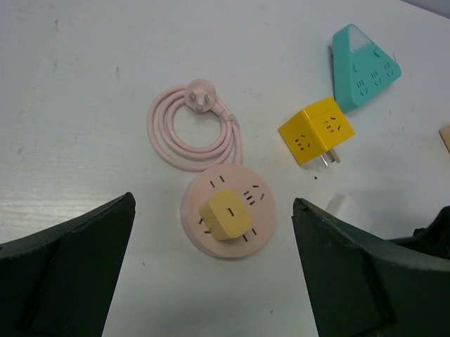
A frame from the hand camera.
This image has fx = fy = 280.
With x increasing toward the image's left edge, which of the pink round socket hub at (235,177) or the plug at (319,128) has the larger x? the pink round socket hub
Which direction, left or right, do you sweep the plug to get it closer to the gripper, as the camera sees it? left
